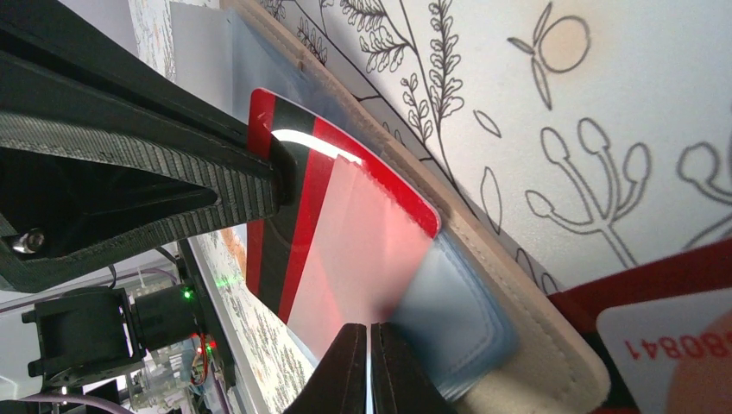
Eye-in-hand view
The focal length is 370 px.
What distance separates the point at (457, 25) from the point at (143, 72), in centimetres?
7.7cm
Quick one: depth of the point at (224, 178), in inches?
3.6in
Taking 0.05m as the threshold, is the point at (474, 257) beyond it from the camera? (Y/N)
Y
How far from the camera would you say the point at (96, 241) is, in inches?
3.9in
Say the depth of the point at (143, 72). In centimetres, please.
9.1cm
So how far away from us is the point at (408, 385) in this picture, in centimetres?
6.1cm
